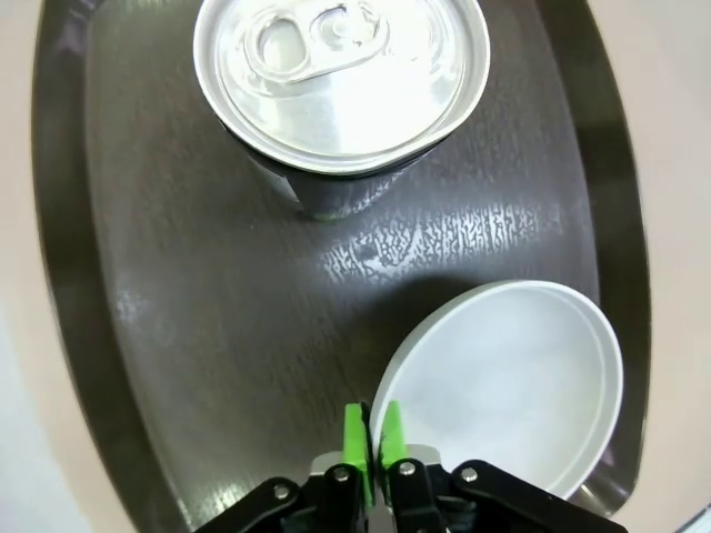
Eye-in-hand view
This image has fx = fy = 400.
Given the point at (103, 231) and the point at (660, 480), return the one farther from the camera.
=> point at (660, 480)
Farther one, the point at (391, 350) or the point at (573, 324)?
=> point at (391, 350)
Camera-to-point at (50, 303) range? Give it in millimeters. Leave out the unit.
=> 156
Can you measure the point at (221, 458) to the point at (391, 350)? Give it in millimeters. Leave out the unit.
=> 101
